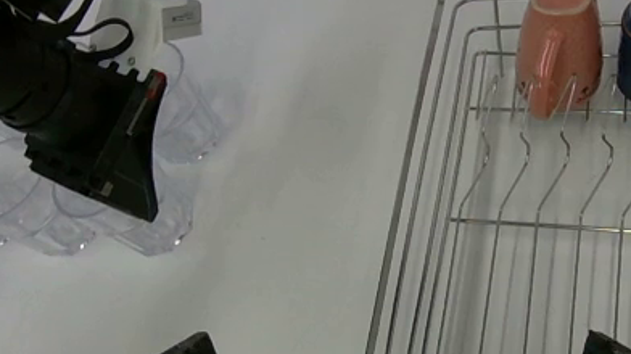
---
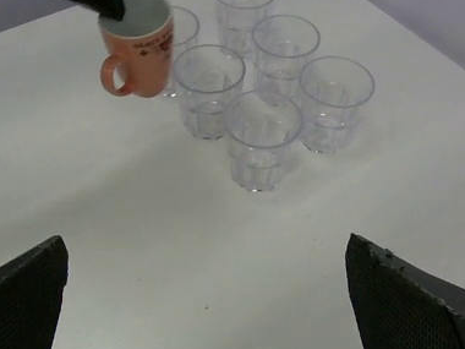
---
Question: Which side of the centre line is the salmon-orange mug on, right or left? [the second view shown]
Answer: Left

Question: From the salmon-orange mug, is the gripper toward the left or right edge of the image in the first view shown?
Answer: Left

